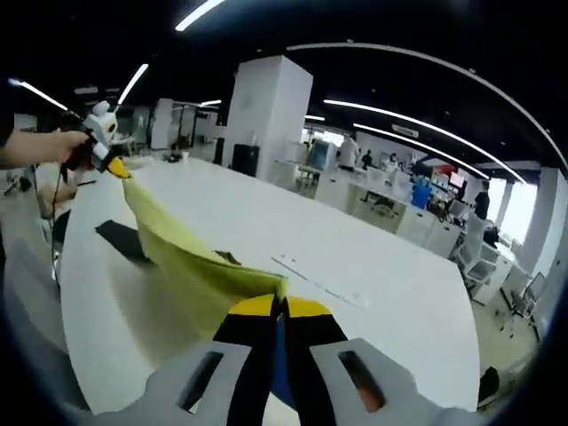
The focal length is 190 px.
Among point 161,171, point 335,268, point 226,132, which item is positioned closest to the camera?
point 335,268

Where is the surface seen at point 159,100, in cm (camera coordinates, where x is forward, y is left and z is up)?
(425.0, 384.9, 360.0)

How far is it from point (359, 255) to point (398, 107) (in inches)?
183.62

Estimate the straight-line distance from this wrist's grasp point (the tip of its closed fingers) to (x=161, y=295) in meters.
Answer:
0.321

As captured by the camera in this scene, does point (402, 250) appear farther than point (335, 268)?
Yes

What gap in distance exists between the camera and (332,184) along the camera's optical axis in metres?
2.296

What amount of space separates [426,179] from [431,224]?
12.914 ft

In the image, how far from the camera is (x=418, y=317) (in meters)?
0.339

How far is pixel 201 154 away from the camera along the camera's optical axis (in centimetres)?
537.5

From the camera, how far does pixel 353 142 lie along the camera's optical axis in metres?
3.877

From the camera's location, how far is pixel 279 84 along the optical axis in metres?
2.452

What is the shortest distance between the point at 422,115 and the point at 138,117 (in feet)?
25.823

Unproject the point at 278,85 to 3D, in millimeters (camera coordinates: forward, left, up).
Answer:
(2441, 34, 1997)

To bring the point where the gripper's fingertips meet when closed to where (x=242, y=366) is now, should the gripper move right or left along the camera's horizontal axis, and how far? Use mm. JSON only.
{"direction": "left", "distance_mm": 24}

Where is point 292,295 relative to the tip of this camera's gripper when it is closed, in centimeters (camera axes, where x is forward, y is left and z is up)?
(26.9, -1.6, -12.8)

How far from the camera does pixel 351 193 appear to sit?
251.5cm

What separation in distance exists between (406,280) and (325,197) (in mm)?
1954

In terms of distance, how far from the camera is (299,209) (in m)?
0.916

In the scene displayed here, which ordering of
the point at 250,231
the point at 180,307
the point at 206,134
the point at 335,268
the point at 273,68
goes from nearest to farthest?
the point at 180,307 → the point at 335,268 → the point at 250,231 → the point at 273,68 → the point at 206,134

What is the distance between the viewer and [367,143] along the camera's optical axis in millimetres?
5793

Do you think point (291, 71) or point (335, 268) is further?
point (291, 71)

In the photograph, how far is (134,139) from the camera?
3.950m

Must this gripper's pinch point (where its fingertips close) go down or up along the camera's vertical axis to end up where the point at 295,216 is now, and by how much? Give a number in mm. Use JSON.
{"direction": "up", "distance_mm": 42}

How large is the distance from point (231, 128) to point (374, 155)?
4.935 metres

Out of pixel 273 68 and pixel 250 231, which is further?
pixel 273 68

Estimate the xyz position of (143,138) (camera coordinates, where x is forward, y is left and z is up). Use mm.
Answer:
(4424, 4329, 2399)

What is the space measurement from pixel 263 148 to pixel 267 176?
18.48 inches
